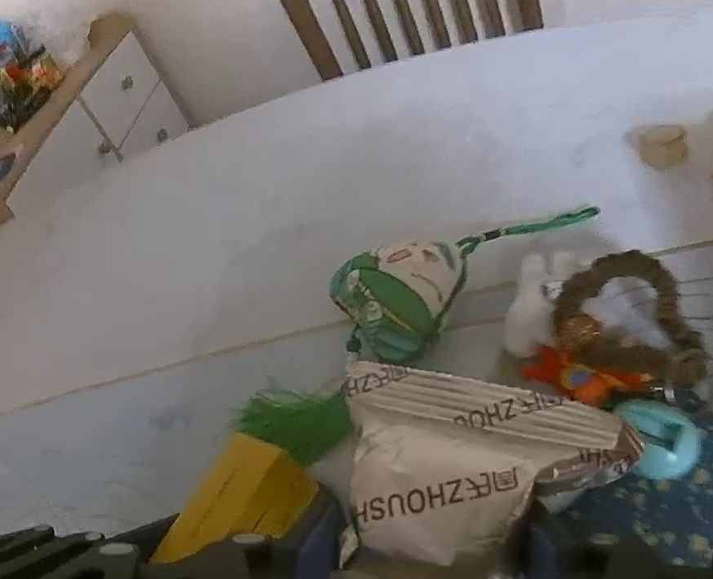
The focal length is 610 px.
The spot at [653, 23] has a depth from the camera of 17.5 inches.
The spot at [653, 23] and the spot at [526, 189] are 9.7 inches apart.
Taking depth into account, the spot at [275, 372] and the spot at [10, 67] are 39.0 inches apart.
Subtracting the depth of the spot at [526, 189] from that of the spot at [10, 67] gives 23.3 inches.
The Euclidean distance from the spot at [355, 542] to the spot at [553, 446] measures 2.0 inches.
In this photo, of the spot at [223, 10] and the spot at [355, 542], the one closer to the camera is the spot at [355, 542].
Between the spot at [275, 372] and the spot at [553, 446], the one more in the foreground is the spot at [553, 446].
